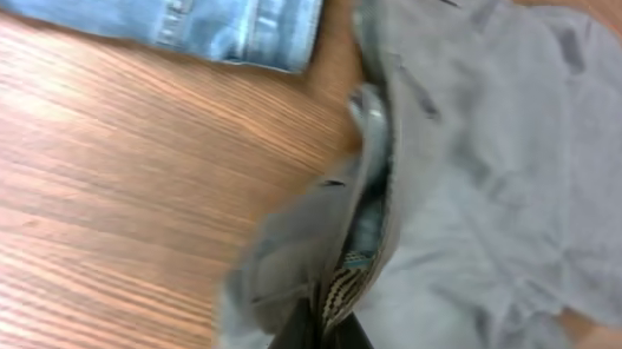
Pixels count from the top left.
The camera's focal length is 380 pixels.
[request] From the camera, how far is the spot at pixel (61,331)? Roughly is fine.
[reply] 251 mm.
[request] Report the depth value at the spot at pixel (411,51). Roughly is fine.
[reply] 288 mm.
[request] How far away does the spot at pixel (483,347) sit from the point where this was shot? Roughly is fine.
[reply] 335 mm.
